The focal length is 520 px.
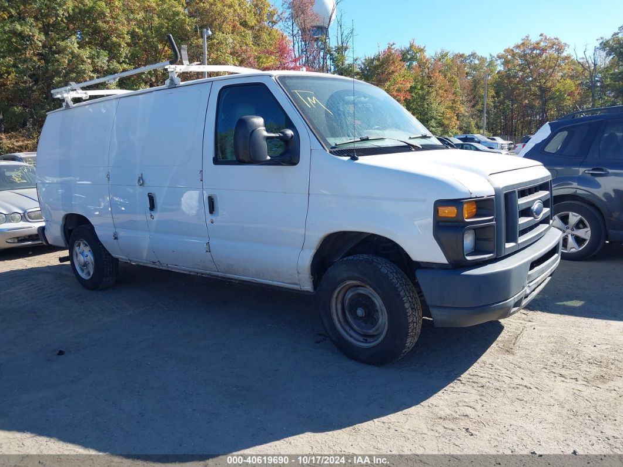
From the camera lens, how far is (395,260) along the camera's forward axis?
4.27 metres

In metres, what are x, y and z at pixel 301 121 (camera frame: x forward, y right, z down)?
(4.22, -0.08, -0.91)

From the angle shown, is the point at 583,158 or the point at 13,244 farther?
the point at 13,244

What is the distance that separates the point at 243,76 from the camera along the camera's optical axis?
4.70 meters

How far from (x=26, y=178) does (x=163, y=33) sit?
12996 millimetres

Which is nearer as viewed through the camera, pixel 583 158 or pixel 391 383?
pixel 391 383

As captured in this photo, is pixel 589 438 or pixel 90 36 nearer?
pixel 589 438

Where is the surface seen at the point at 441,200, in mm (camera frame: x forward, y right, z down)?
(3494, 876, -221)

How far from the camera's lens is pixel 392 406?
3.52m

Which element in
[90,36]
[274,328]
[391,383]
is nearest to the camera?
[391,383]

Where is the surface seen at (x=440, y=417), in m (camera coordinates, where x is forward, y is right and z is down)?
(3.37, 0.84, 1.20)

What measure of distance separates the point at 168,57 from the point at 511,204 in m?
21.6

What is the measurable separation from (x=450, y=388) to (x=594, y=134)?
481cm

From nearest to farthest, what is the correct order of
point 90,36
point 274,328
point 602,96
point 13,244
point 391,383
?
point 391,383 → point 274,328 → point 13,244 → point 90,36 → point 602,96

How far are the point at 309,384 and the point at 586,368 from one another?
209 cm

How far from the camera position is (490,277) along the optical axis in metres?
3.52

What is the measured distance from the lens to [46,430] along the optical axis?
3408 millimetres

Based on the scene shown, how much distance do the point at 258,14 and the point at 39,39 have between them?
481 inches

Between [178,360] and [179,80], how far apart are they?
2.91m

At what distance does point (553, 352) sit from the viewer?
420 centimetres

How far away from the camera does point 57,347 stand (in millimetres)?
4820

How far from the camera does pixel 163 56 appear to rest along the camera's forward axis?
22.7 metres

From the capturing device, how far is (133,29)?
2122cm
